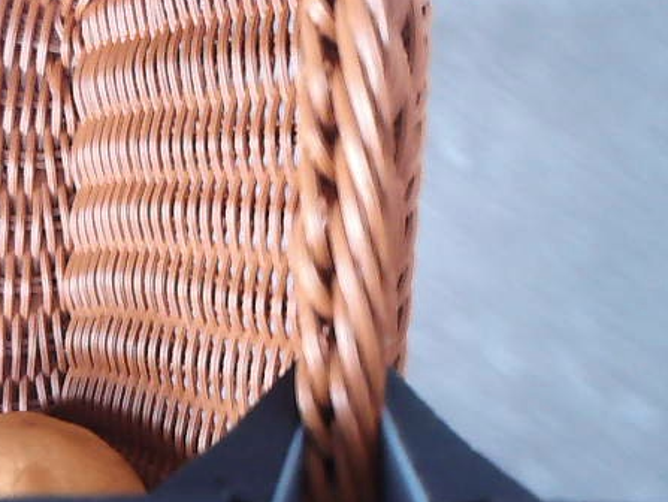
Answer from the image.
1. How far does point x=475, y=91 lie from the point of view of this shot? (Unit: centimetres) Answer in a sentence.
Point x=475, y=91 is at a depth of 36.1 centimetres.
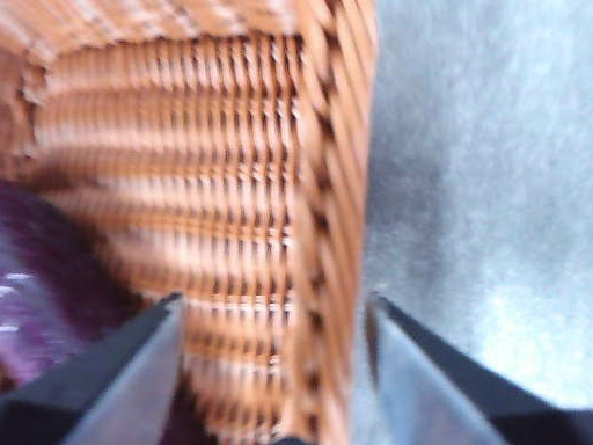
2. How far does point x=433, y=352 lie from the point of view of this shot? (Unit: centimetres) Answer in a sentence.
Point x=433, y=352 is at a depth of 8.2 centimetres.
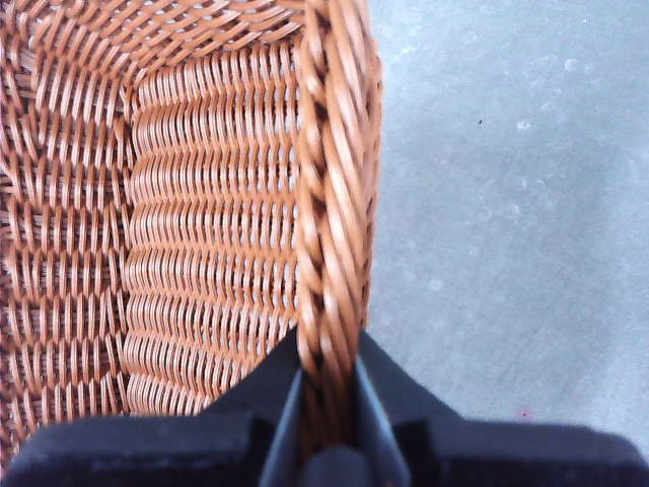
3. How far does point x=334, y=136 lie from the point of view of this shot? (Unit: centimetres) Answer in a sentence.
Point x=334, y=136 is at a depth of 9.9 centimetres.
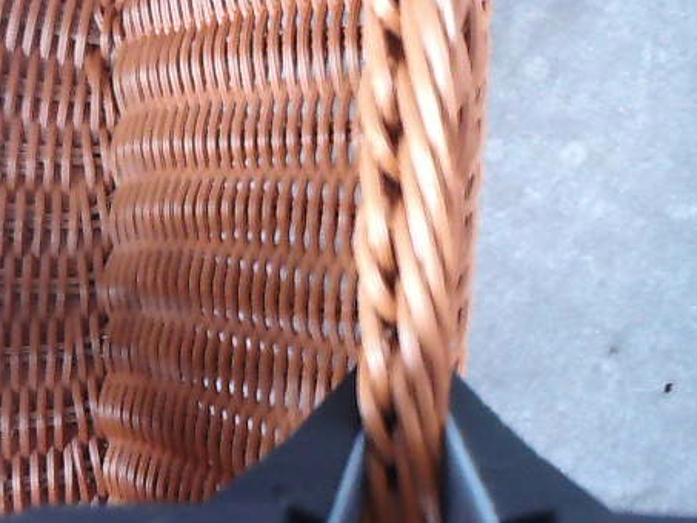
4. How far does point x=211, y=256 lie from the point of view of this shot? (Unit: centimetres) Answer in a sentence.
Point x=211, y=256 is at a depth of 20.8 centimetres.
